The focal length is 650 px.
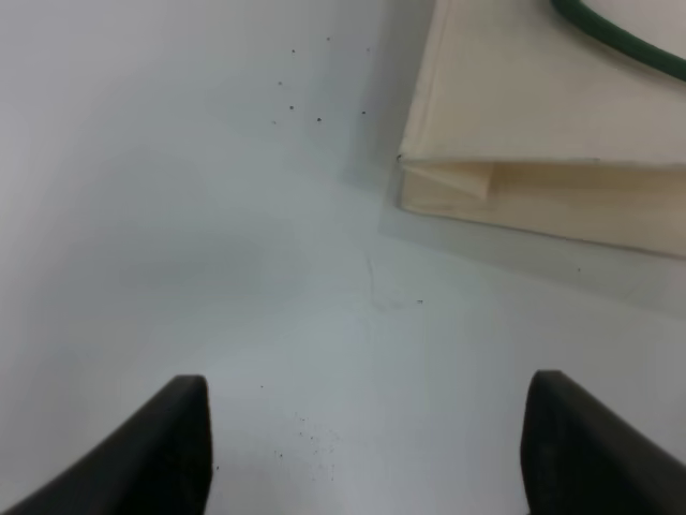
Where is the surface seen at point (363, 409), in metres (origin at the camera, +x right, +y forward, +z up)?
(0.008, 0.348, -0.079)

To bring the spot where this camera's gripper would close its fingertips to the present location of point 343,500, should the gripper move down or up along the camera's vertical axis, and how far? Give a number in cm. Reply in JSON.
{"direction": "down", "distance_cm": 8.7}

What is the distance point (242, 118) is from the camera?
46.2cm

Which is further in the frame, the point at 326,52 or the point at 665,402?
the point at 326,52

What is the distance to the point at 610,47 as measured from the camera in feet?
1.18

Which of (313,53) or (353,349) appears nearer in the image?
(353,349)

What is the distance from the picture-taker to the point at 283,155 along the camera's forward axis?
0.44 metres

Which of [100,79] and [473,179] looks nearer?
[473,179]

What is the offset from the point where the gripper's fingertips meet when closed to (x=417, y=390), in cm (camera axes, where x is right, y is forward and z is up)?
(3.4, 23.1, -4.0)

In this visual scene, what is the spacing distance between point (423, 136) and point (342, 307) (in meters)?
0.11

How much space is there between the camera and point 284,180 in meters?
0.43

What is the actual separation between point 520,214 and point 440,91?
9.0 cm

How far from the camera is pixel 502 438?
34.0 cm

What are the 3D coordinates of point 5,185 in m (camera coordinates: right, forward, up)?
(-0.225, 0.430, 0.050)

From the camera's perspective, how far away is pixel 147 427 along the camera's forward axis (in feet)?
0.33

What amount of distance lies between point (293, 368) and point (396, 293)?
0.250 ft

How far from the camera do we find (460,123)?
1.128 ft

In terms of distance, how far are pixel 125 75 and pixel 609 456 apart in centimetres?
47.1

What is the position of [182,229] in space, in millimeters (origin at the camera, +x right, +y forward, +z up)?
(-105, 412, 21)

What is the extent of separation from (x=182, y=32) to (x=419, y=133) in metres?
0.26

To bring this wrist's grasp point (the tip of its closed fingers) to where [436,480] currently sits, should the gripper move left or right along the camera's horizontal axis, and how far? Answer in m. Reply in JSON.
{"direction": "right", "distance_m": 0.041}

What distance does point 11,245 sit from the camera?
405mm

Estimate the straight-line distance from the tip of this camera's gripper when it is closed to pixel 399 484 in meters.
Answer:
0.22

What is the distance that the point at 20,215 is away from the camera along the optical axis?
417 mm

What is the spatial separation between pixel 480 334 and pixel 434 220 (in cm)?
8.2
